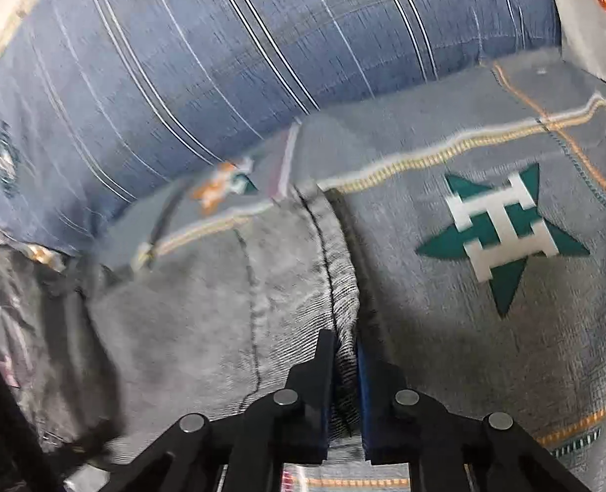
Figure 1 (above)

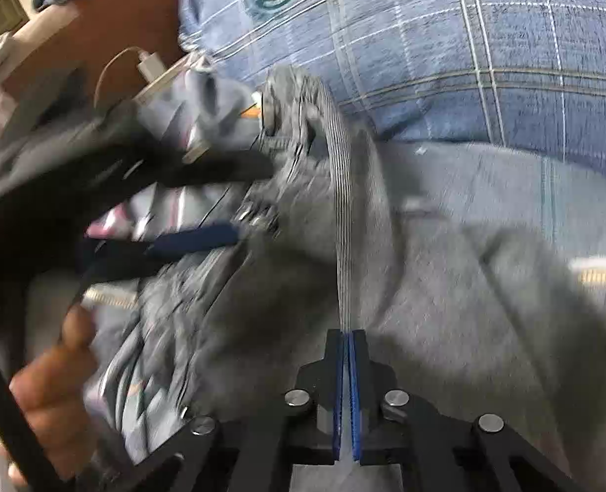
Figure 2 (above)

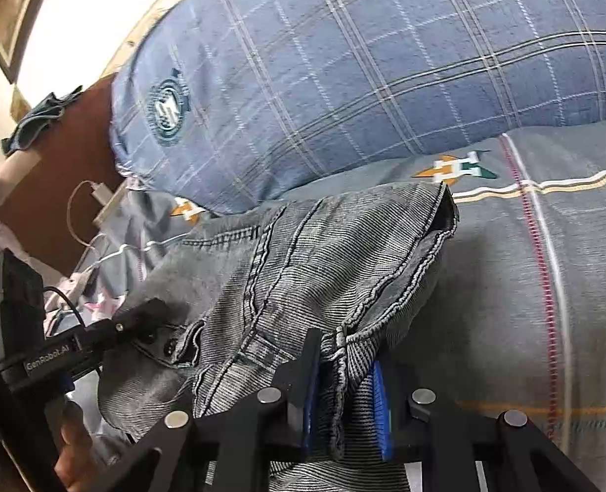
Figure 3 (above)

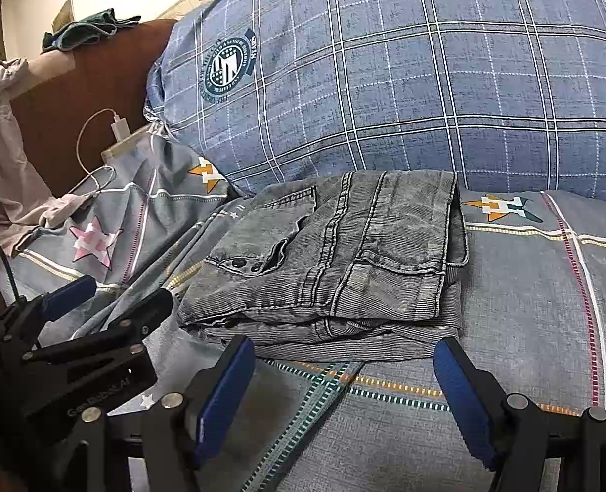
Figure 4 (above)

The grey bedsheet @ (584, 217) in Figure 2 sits 17 cm from the camera.
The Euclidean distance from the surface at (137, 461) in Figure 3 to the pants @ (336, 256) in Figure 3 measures 13 cm.
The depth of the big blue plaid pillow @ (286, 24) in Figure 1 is 28 cm.
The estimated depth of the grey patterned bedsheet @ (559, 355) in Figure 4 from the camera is 15 cm.
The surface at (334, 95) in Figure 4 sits 45 cm from the camera.
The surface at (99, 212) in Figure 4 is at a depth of 45 cm.
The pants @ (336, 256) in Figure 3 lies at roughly 16 cm from the camera.
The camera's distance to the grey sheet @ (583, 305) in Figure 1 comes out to 12 cm.
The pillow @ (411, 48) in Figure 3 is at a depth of 33 cm.
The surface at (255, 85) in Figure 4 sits 51 cm from the camera.
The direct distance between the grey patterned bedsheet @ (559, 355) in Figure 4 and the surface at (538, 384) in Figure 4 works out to 3 cm.
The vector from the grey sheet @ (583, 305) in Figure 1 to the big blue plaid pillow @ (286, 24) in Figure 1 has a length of 38 cm.
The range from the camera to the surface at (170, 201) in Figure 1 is 38 cm.
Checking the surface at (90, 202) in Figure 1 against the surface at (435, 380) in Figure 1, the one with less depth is the surface at (435, 380) in Figure 1.
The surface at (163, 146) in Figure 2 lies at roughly 9 cm from the camera.
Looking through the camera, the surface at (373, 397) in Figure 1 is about 8 cm away.
